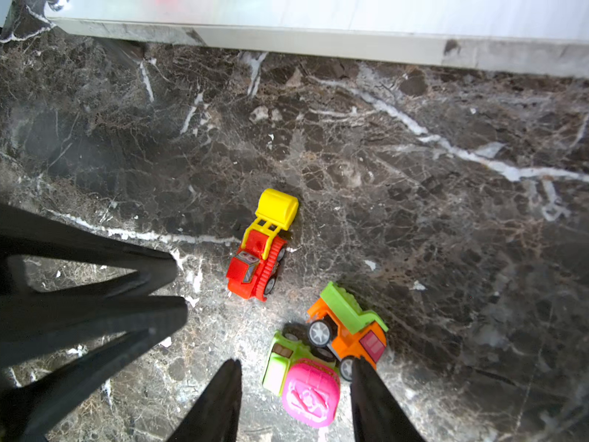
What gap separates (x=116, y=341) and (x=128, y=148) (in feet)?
0.675

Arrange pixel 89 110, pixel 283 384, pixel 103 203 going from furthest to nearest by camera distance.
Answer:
pixel 89 110, pixel 103 203, pixel 283 384

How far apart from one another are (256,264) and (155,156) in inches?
6.12

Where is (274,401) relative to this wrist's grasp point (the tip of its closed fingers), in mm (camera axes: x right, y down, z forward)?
(-13, 61, 71)

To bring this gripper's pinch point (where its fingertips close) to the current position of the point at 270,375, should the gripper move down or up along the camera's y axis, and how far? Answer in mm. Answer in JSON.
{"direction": "down", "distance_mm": 29}

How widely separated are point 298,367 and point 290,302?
0.144 feet

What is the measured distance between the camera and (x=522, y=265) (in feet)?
0.435

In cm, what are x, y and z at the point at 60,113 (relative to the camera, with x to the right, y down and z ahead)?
(-28.0, -12.0, 29.6)

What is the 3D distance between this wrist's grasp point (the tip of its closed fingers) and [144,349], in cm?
6.5

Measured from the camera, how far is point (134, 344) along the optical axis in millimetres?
102

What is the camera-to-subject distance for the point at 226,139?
209mm

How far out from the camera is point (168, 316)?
0.341 ft

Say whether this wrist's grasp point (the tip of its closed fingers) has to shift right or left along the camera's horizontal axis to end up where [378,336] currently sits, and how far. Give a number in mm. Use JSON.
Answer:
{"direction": "right", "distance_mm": 45}

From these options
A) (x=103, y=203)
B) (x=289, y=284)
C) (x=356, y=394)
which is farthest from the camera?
(x=103, y=203)

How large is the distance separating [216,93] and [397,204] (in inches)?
6.93

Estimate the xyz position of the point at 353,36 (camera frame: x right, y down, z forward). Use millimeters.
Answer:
(26, -77, 113)

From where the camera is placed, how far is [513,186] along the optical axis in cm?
13.9

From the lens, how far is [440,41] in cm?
10.0

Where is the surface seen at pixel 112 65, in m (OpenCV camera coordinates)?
(-0.201, -0.160, 0.274)

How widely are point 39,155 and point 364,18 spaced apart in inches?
15.37

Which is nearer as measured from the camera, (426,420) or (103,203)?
(426,420)

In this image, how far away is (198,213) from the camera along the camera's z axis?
20.8 cm

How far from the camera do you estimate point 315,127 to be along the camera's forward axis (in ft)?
0.602

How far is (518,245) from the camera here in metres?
0.134

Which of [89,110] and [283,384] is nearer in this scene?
[283,384]

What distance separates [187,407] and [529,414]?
0.214 meters

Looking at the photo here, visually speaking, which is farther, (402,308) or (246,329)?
(246,329)
